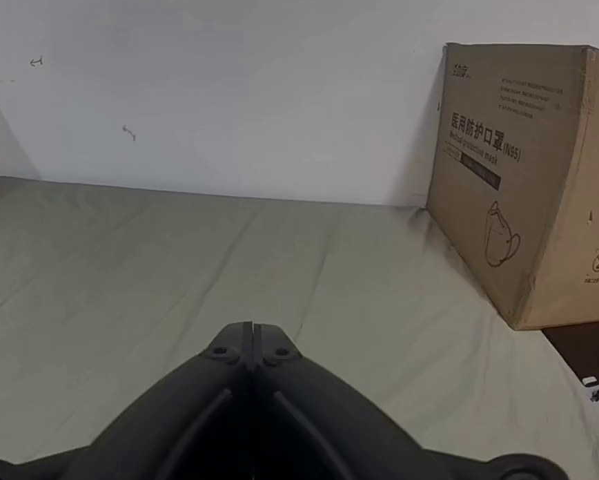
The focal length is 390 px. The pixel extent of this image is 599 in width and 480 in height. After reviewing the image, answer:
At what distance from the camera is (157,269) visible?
2.433 feet

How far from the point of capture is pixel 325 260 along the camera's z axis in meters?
0.846

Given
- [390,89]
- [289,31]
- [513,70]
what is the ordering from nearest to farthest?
[513,70] < [289,31] < [390,89]

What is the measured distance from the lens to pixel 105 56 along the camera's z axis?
967 mm

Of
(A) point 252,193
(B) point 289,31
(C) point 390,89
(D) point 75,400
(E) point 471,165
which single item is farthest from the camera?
(A) point 252,193

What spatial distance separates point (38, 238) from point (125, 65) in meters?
0.565

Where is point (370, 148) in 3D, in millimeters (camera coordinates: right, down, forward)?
(214, -264, 1126)

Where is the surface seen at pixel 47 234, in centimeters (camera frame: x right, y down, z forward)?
(-58.4, 0.8, 79.4)

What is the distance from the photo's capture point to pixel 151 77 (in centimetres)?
100.5

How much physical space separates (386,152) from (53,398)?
1.025m

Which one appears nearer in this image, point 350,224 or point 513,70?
point 513,70

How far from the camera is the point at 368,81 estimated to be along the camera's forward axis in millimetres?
1036

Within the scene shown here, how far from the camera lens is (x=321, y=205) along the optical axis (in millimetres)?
1131

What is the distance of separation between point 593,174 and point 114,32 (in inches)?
47.73

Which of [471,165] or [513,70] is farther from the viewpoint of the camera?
[471,165]

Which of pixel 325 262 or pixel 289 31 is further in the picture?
pixel 289 31

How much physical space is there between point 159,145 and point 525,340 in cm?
105.6

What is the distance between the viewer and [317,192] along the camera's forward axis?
3.871 ft

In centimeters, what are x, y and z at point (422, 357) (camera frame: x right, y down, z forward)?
(19.4, 18.8, 59.4)

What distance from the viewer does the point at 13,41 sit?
91.4 cm

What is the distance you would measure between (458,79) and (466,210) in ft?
1.154

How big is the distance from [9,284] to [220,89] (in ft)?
2.460

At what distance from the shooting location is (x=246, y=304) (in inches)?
26.69
